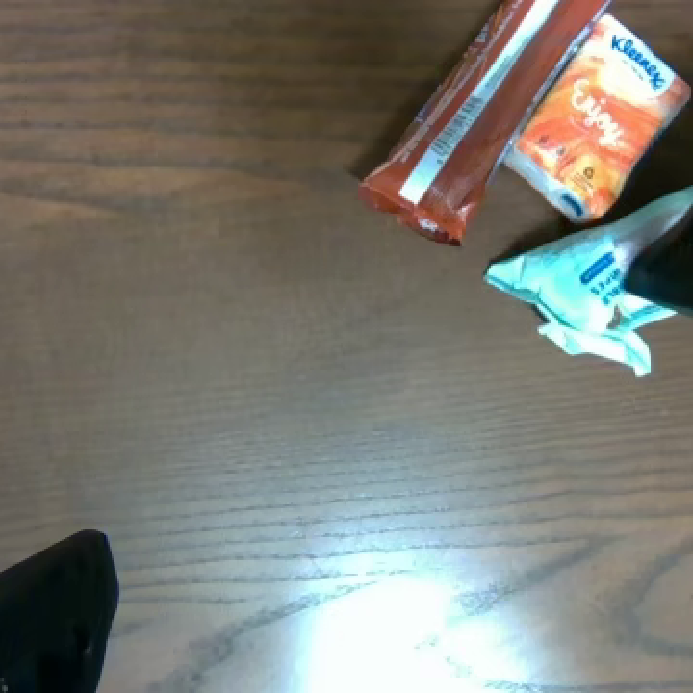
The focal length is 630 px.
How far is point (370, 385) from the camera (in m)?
0.285
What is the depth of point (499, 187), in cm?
29.0
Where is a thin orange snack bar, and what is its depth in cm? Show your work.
Location: (616, 99)
Edges: (547, 195), (650, 50)
Apparent span = sqrt((650 - 547)^2 + (195 - 50)^2) = 178 px
Real span: about 7.4 cm
Distance from the camera = focal length * real span / apparent span = 630 * 7.4 / 178 = 26.2 cm
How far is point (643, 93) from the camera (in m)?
0.264
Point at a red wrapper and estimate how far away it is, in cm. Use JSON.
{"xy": [428, 183], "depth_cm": 26.0}
